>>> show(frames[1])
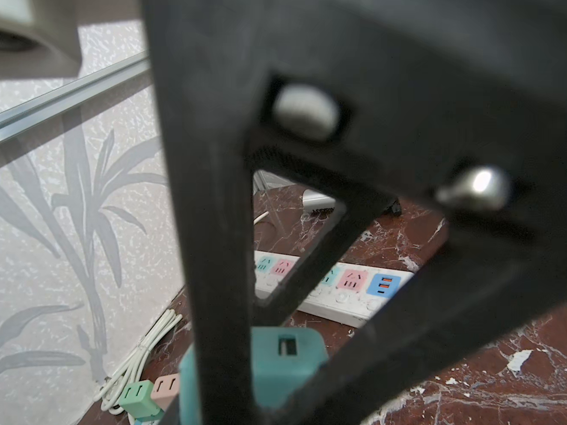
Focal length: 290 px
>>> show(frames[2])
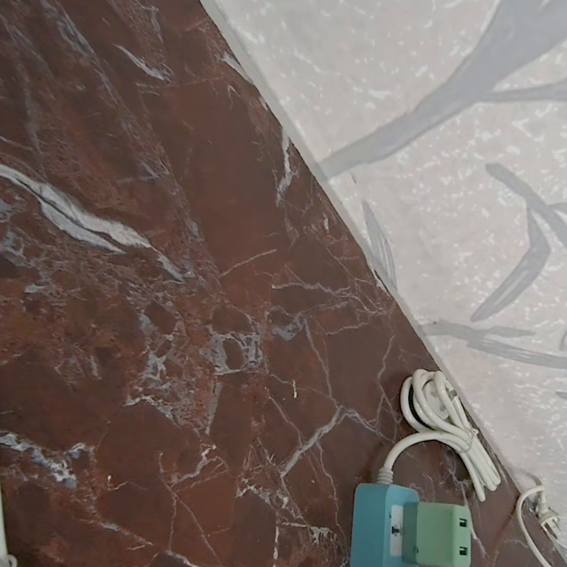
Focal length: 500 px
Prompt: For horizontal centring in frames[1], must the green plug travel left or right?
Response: right

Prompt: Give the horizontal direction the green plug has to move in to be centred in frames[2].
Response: left

